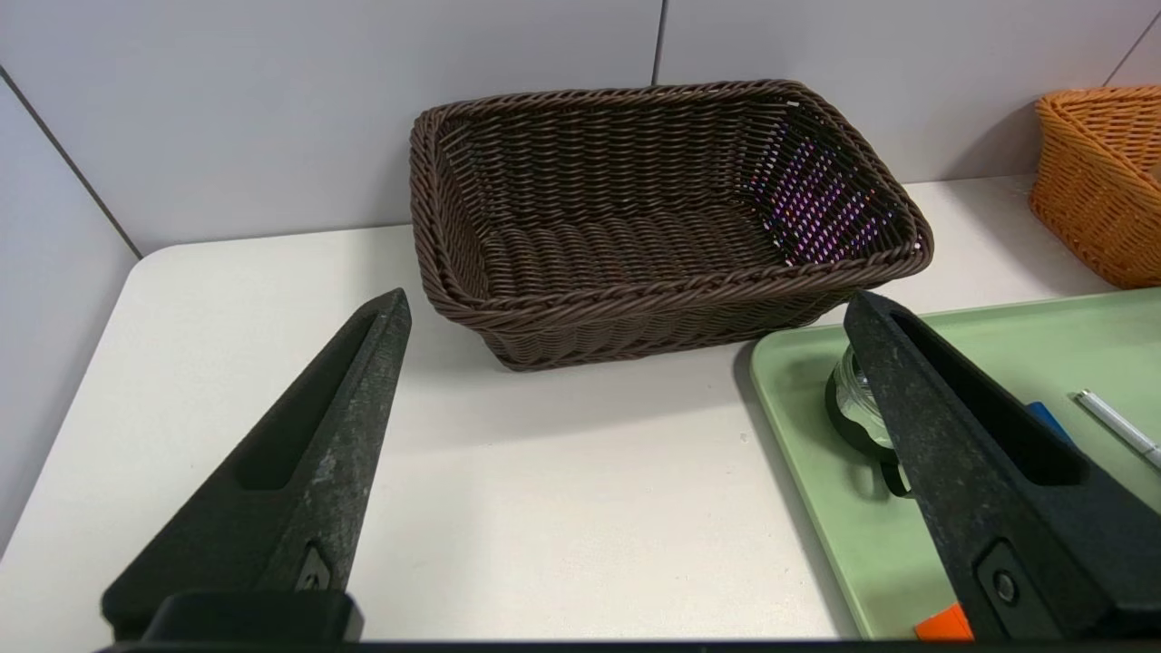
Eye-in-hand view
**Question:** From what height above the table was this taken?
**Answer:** approx. 32.1 cm

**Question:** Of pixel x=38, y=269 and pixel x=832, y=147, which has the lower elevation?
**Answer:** pixel x=38, y=269

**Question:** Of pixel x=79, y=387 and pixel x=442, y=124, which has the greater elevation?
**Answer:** pixel x=442, y=124

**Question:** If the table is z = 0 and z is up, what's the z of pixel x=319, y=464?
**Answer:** approx. 25.0 cm

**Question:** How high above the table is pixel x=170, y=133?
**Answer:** approx. 9.3 cm

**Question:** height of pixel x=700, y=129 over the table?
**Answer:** approx. 7.6 cm

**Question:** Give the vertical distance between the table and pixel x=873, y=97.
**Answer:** approx. 8.6 cm

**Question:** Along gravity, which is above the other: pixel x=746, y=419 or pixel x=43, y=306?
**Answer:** pixel x=43, y=306

